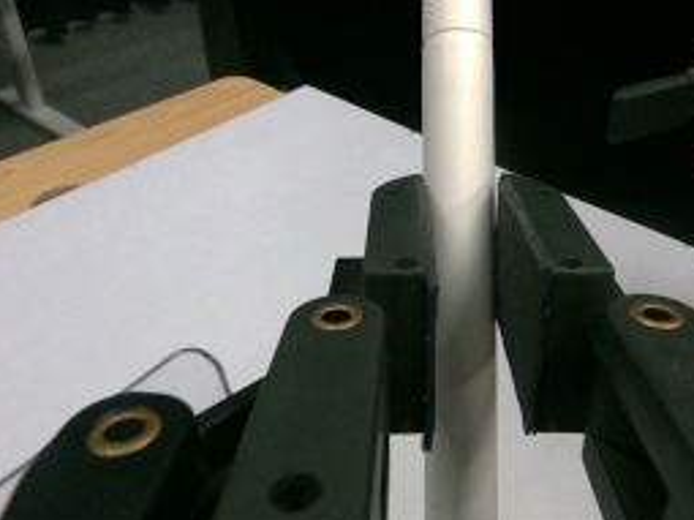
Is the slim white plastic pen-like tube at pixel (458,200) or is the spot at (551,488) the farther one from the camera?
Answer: It would be the spot at (551,488).
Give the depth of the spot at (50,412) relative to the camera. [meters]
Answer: Its depth is about 0.304 m.
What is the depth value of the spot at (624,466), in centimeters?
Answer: That's 7.0 cm.
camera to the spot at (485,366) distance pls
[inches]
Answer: Approximately 3.7 in.
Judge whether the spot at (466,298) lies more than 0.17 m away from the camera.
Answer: Nope.
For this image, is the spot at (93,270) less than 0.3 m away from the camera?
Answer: Nope.
